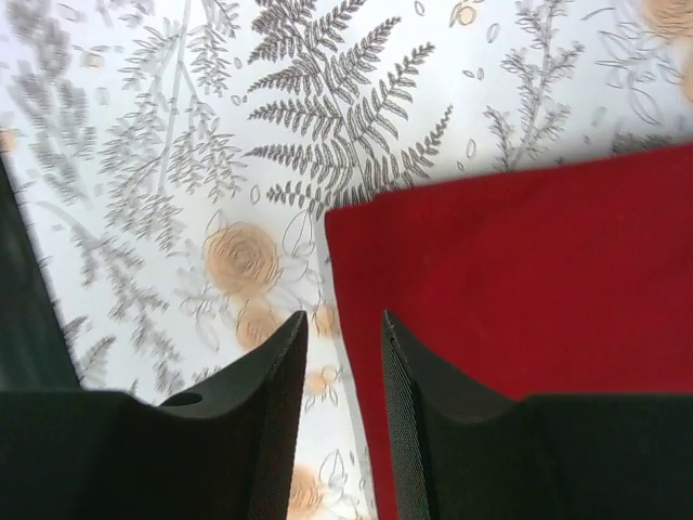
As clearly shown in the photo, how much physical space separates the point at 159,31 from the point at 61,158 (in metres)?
0.084

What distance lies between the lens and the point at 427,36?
193mm

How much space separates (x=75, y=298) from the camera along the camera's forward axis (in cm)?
23.9

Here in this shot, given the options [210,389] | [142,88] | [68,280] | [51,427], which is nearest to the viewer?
[51,427]

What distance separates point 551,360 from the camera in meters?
0.201

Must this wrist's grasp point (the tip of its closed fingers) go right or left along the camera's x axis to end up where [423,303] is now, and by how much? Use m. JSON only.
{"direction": "right", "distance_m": 0.038}

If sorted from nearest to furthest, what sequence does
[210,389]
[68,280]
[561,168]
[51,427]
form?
[51,427]
[210,389]
[561,168]
[68,280]

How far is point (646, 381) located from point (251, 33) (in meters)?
0.248

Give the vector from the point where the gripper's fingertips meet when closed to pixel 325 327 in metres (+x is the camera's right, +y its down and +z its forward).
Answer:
(-0.010, 0.015, 0.082)

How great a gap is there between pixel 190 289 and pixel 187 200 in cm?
4.8

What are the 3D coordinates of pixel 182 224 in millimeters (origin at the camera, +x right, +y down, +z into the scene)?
(-87, -21, 224)

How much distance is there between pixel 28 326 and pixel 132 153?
0.124 meters

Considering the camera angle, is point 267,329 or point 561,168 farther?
point 267,329

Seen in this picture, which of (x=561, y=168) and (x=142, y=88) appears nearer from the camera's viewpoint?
(x=561, y=168)

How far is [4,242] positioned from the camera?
0.234m

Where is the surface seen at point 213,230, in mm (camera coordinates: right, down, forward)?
(-70, -18, 223)

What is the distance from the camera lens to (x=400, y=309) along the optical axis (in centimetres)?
20.8

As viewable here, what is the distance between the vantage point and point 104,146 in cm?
21.7

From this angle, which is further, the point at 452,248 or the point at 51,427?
the point at 452,248

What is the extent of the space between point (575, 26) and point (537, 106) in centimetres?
3.6

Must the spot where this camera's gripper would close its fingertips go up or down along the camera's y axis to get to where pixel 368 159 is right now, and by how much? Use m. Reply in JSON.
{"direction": "up", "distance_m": 0.071}

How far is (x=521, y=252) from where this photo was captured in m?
0.191

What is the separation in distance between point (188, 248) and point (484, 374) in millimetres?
165

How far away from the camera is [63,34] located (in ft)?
0.673

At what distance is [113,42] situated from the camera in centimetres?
20.4

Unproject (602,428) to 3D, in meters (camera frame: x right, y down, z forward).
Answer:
(0.020, 0.012, 0.032)

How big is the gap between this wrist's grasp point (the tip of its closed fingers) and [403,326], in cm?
3.2
